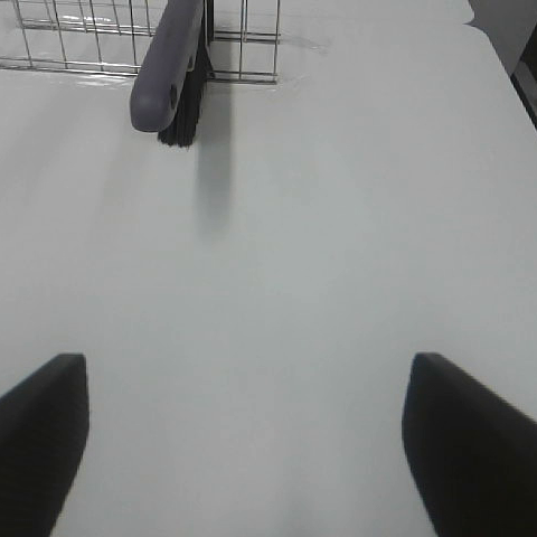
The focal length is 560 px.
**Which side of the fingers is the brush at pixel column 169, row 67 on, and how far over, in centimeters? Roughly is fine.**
Roughly 5 centimeters left.

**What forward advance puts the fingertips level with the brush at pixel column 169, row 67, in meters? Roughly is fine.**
Estimated 0.30 meters.

